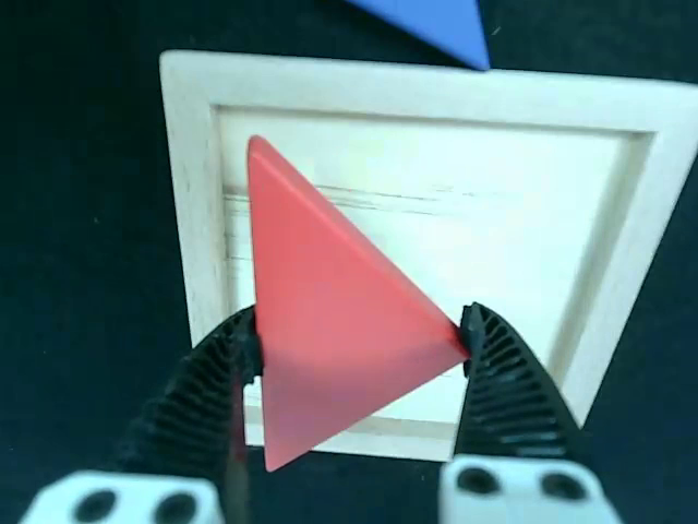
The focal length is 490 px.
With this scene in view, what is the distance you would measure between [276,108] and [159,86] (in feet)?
0.101

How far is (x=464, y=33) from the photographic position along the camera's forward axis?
11.7cm

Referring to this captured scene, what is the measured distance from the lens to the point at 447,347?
0.120 metres

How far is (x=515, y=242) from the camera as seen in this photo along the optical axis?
140 millimetres

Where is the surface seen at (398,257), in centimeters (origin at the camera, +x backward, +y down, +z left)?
(-14.5, 0.1, -1.6)

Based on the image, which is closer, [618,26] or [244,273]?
[618,26]

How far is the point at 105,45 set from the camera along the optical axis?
123 millimetres

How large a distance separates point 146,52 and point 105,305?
0.080 metres

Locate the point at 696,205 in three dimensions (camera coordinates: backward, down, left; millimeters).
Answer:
(-136, -13, -97)

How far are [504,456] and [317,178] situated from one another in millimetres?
82

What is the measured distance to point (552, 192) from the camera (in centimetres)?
13.3

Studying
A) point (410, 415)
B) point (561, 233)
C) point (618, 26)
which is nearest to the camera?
point (618, 26)

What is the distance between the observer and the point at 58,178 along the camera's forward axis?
0.140 meters

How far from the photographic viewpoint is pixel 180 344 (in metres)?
0.166

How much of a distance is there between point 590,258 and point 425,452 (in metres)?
0.089

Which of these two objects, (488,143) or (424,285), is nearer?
(488,143)

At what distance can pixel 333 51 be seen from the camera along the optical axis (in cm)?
12.1

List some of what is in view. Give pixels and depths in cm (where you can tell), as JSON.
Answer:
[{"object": "red triangle", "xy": [328, 317]}, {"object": "square wooden tray", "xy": [191, 197], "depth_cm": 13.6}]
